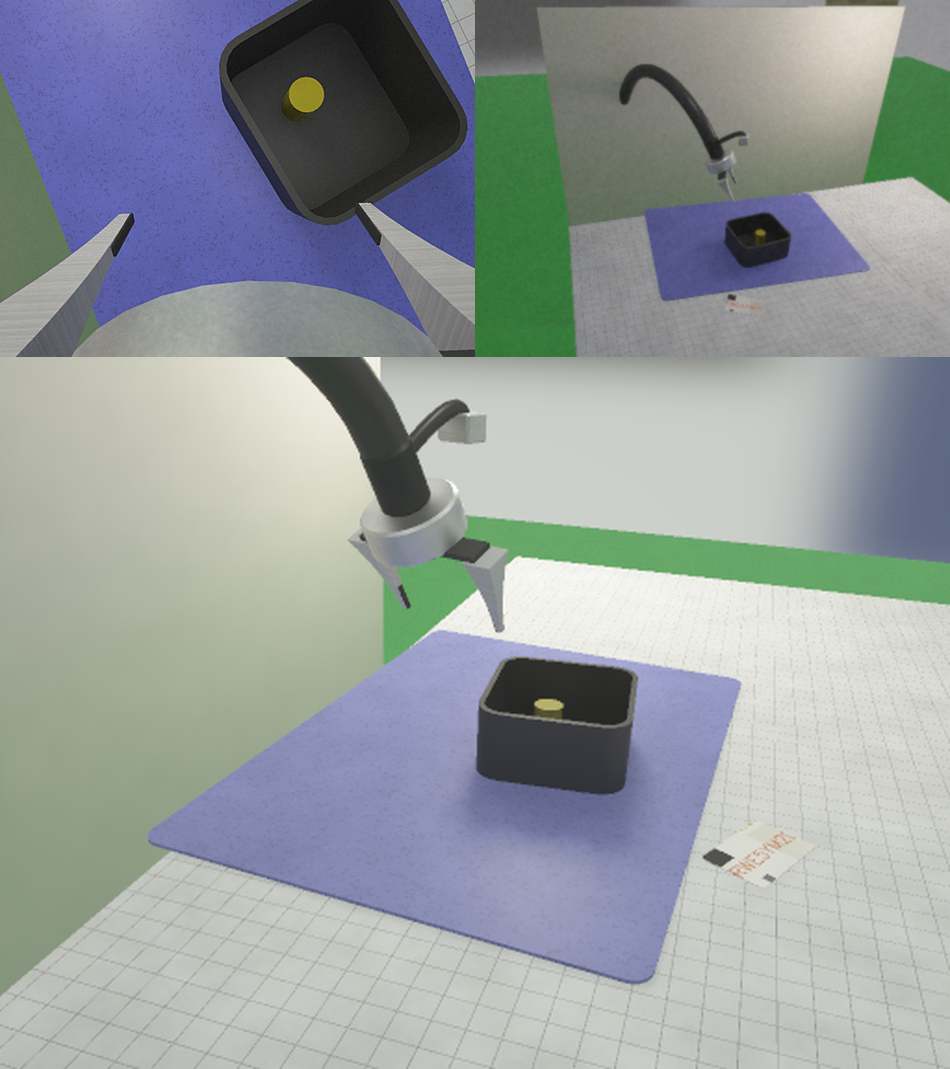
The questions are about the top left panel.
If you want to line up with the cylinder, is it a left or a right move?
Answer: right
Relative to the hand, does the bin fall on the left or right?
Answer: right
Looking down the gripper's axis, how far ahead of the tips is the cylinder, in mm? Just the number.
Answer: 118
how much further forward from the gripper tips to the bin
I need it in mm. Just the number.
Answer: 151
